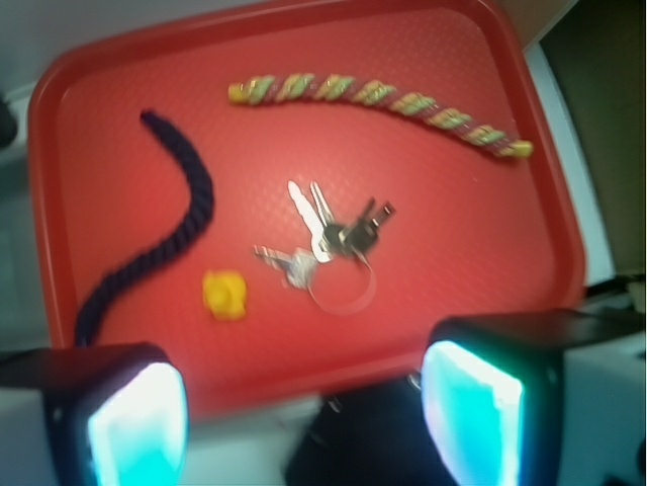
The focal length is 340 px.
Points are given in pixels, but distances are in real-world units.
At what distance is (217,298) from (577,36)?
0.350 metres

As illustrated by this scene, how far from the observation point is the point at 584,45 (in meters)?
0.238

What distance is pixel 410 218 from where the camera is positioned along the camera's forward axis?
0.823ft

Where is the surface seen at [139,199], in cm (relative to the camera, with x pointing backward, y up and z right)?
(-24.9, 3.6, -12.8)

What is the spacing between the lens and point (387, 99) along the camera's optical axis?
24.9 centimetres

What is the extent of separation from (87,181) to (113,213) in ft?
0.112

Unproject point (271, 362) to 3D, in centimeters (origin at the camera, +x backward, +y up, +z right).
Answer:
(-23.8, -8.2, -2.6)

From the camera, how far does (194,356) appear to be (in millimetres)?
237

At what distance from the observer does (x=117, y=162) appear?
0.252 metres

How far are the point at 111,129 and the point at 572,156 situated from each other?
38.1 centimetres

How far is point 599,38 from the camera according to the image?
22.3cm

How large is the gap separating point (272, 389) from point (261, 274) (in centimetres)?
8.0

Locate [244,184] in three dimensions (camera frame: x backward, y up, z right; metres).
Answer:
(-0.251, 0.047, -0.048)

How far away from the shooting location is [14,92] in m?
0.261

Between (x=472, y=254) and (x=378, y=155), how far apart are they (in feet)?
0.340

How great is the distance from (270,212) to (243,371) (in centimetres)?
11.7

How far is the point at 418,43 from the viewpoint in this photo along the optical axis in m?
0.265

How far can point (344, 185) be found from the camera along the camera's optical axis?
0.252 metres
